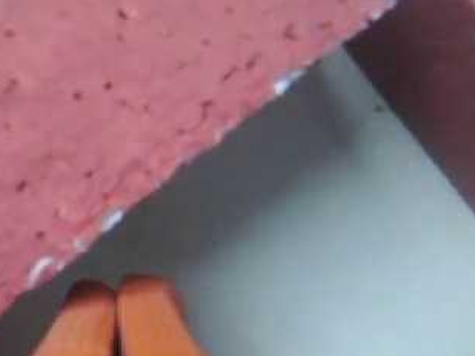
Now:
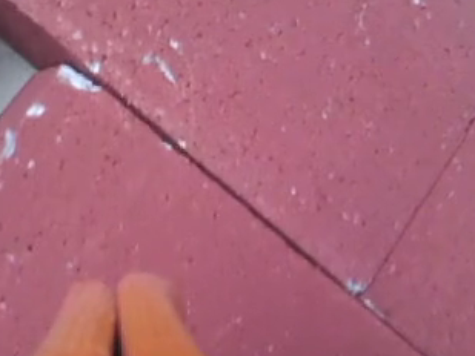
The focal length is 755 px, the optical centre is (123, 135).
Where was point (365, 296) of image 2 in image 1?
out of view
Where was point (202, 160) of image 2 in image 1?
out of view
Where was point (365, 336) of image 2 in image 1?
out of view
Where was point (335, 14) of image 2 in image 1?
out of view
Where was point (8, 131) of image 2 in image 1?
out of view
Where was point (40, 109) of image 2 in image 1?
out of view
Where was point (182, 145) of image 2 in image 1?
out of view
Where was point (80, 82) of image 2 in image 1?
out of view
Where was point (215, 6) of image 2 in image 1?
out of view
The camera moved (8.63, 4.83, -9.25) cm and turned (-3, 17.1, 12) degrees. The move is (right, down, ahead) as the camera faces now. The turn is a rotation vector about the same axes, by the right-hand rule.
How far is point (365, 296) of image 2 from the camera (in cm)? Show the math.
In image 1: out of view, so can't triangulate
Estimated depth: about 25.6 cm
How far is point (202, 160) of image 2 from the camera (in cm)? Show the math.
In image 1: out of view, so can't triangulate
Estimated depth: about 23.6 cm
